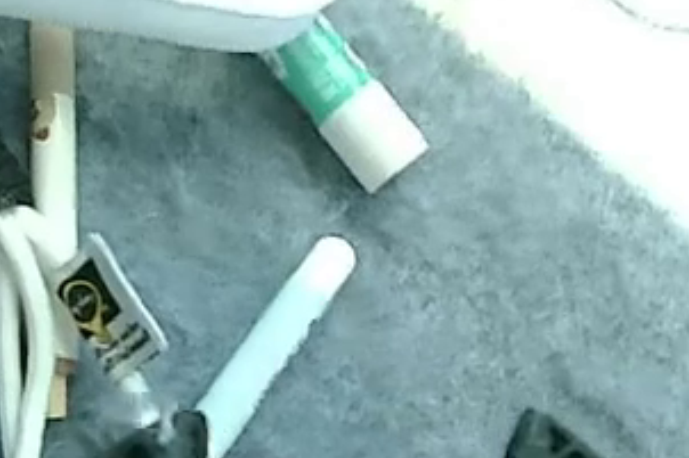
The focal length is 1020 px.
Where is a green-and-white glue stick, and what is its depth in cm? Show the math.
Location: (366, 126)
Opposite edges: (318, 124), (372, 79)
Size in pixels = sqrt((372 - 318)^2 + (124 - 79)^2) = 70 px
Real size ≈ 1.7 cm
Distance = focal length * real size / size in pixels = 1020 * 1.7 / 70 = 24.8 cm
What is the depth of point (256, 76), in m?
0.269
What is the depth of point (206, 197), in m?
0.259
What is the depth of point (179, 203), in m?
0.258
